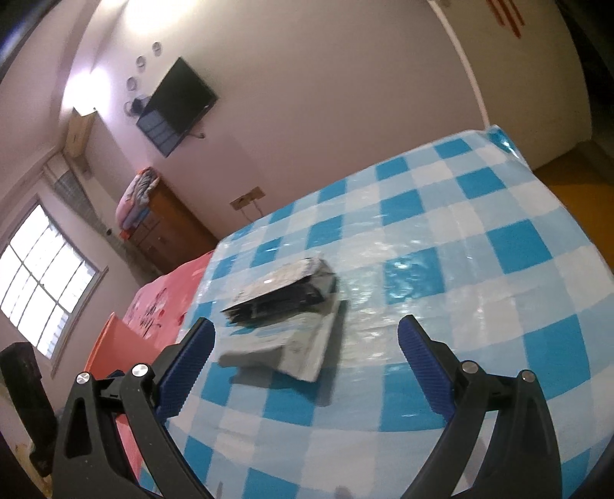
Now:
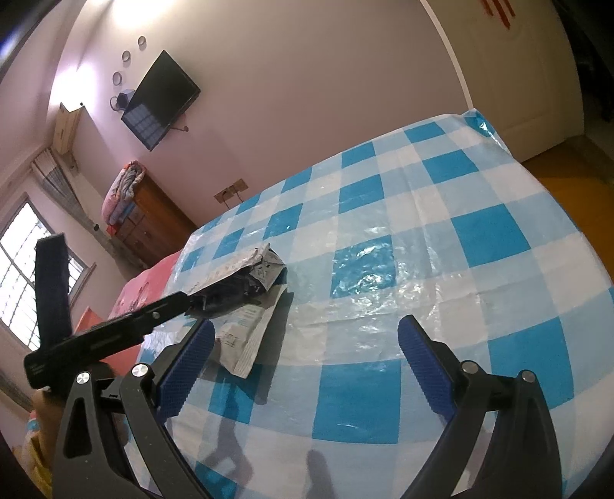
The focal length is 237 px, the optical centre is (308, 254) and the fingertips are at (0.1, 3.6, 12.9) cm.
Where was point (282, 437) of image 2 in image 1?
[348, 434]
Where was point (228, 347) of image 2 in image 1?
[292, 353]
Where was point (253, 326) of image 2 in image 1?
[315, 332]
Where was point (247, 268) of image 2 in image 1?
[307, 277]
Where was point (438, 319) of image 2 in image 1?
[483, 319]
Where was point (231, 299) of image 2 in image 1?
[286, 307]
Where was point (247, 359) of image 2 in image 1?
[312, 364]
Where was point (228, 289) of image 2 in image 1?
[281, 298]
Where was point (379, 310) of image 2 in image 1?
[431, 314]
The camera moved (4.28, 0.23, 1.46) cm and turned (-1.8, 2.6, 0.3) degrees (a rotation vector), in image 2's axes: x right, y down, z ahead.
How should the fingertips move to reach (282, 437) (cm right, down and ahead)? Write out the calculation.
Match in image 1: (348, 434)
Lens distortion: too large to triangulate
Depth by eye ≈ 13.0 cm
Right of the camera ≈ -1.8 cm
Down from the camera ≈ 12.9 cm
Offset = (right, down, depth) - fingertips = (-1.8, 12.9, 13.0) - (0.1, 3.6, 12.9) = (-1.9, 9.3, 0.1) cm
Between the fingers? no
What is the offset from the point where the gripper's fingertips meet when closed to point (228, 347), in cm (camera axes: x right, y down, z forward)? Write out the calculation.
Match in image 1: (292, 353)
Lens distortion: too large to triangulate
Depth by eye ≈ 16.9 cm
Right of the camera ≈ -6.3 cm
Down from the camera ≈ 7.3 cm
Offset = (right, down, depth) - fingertips = (-6.3, 7.3, 16.9) - (0.1, 3.6, 12.9) = (-6.4, 3.7, 4.0) cm
Between the fingers? no
